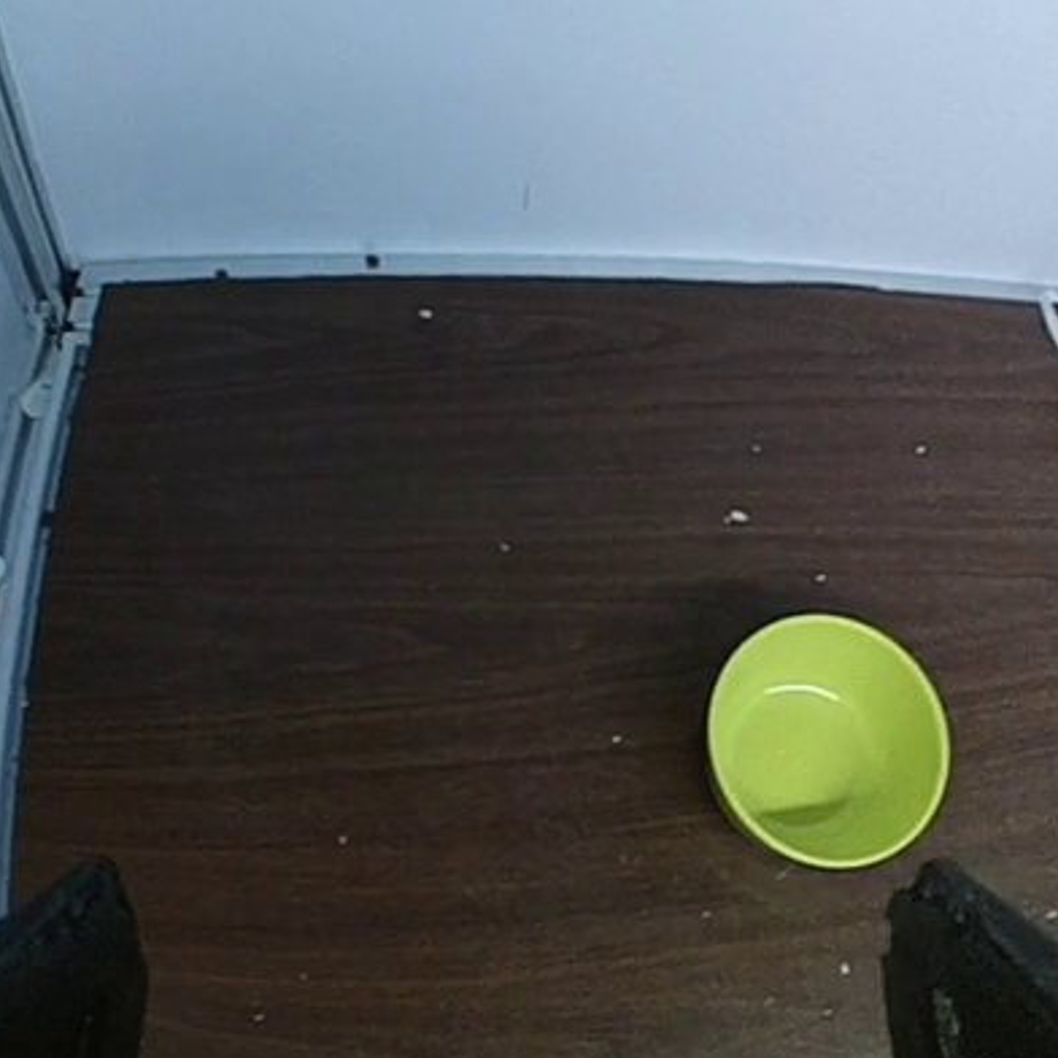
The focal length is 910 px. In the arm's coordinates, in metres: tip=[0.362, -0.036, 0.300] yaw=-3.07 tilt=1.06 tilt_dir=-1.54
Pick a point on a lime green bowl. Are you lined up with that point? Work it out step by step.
Lime green bowl: pixel (827, 738)
Spot straight below the gripper: (449, 1002)
Error right in the picture ≈ 0.170 m
Error up in the picture ≈ 0.115 m
Picture right, in the arm's axes = (cos(yaw), sin(yaw)) = (cos(-3.07), sin(-3.07)) = (-0.997, -0.072)
Picture up, in the arm's axes = (-sin(yaw), cos(yaw)) = (0.072, -0.997)
Move = error right · picture right + error up · picture up = 0.170 · (-0.997, -0.072) + 0.115 · (0.072, -0.997) = (-0.161, -0.127) m
Goal = tip + move = (0.362, -0.036) + (-0.161, -0.127) = (0.201, -0.163) m
Distance to move = √((-0.161)² + (-0.127)²) = 0.205 m
Lined up (within 0.02 m)? 0.205 ≥ 0.02, so no
